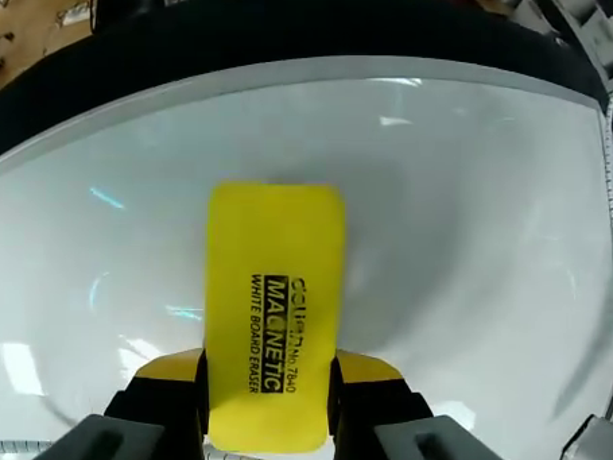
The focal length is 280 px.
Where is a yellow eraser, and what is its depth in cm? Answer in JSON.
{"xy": [275, 236], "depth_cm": 9.0}
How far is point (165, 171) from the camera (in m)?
0.13
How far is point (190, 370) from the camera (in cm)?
8.0
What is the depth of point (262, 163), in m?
0.13
